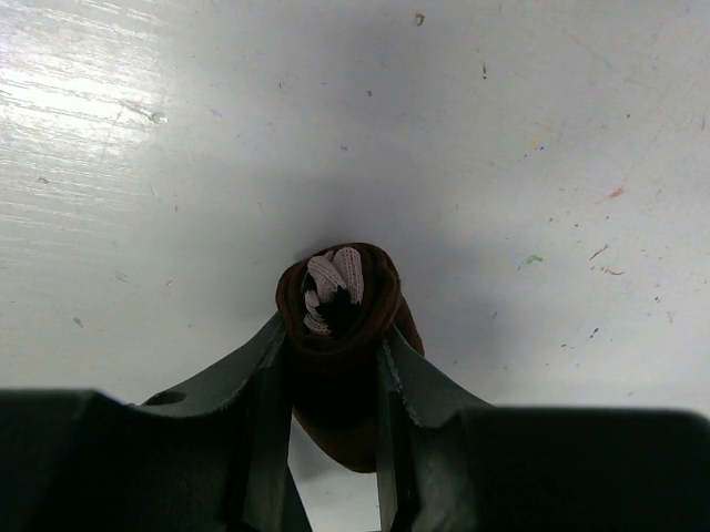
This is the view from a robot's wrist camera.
Quick one: pixel (133, 241) nearer the lens than pixel (97, 433)? (yes/no)
Answer:
no
Quick one: pixel (645, 483) nearer the lens than pixel (328, 293)? (yes/no)
Answer:
yes
For this image, determine the depth of pixel (32, 175). Roughly is fine. Write numbers in words.
Answer:
twelve centimetres
What's the camera's distance to pixel (209, 89)? Roughly is fine. Write numbers in words.
Answer:
eleven centimetres
distance camera pixel (280, 471)
Roughly is fine. Write numbers in words.
Answer:
ten centimetres
How far are pixel (280, 471) and pixel (328, 293) from each other? Roughly is fine. Write numbers in words.
Answer:
five centimetres
I'd like to know the distance between pixel (32, 175) and pixel (133, 241). Roughly is fine. Write numbers in words.
Answer:
three centimetres
